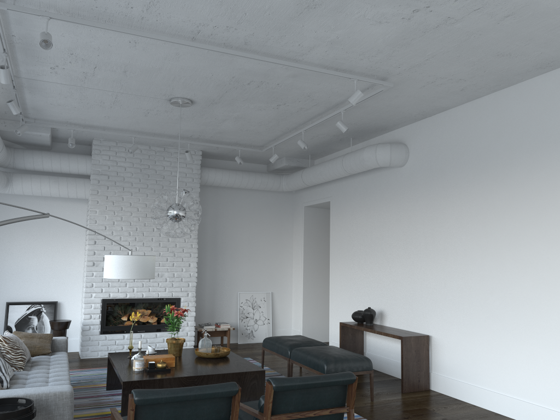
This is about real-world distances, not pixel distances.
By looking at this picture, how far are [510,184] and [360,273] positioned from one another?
280 centimetres

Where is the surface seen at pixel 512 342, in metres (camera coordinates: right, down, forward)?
(2.23, 1.27, 4.65)

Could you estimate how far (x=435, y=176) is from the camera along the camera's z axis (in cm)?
576

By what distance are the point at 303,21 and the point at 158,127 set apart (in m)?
3.51

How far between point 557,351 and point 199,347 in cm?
344

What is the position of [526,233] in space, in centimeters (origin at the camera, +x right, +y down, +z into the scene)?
(233, 22, 459)

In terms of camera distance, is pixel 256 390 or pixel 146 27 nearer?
pixel 146 27

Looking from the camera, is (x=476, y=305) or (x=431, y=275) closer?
(x=476, y=305)

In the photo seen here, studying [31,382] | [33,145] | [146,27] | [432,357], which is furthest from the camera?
[33,145]

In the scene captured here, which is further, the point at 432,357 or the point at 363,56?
the point at 432,357

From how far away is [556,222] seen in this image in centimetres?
432

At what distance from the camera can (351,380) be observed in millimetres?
3263

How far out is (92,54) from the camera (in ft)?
14.1

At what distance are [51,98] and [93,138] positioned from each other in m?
1.81

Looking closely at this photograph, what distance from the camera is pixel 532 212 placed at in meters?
4.54

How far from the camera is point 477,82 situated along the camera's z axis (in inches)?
188

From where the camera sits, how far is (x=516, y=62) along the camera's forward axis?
427cm

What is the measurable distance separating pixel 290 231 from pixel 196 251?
2.07m

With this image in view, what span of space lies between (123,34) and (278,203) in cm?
549

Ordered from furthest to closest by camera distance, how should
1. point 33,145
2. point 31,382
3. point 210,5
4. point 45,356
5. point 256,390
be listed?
1. point 33,145
2. point 45,356
3. point 256,390
4. point 31,382
5. point 210,5

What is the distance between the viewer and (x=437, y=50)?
13.3 feet

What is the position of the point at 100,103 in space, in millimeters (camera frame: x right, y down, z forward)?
(-2084, -1238, 5643)

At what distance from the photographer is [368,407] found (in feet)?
16.0
